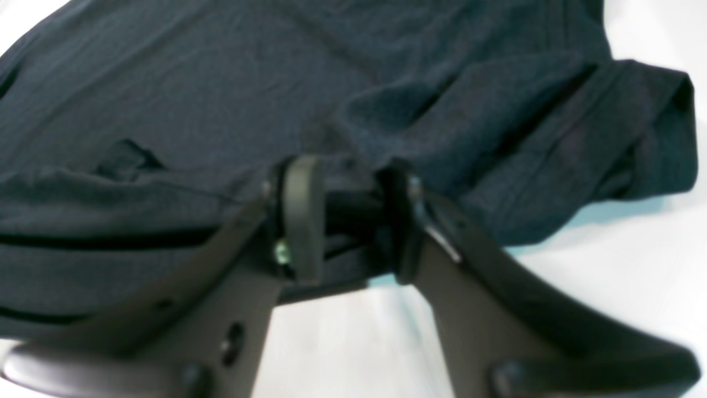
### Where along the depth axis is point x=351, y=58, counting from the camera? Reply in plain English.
I'd estimate 169 mm.

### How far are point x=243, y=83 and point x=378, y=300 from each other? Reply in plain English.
The distance is about 149 mm.

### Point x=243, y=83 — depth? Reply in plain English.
Approximately 185 mm.

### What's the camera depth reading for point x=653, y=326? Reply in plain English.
Depth: 110 mm.

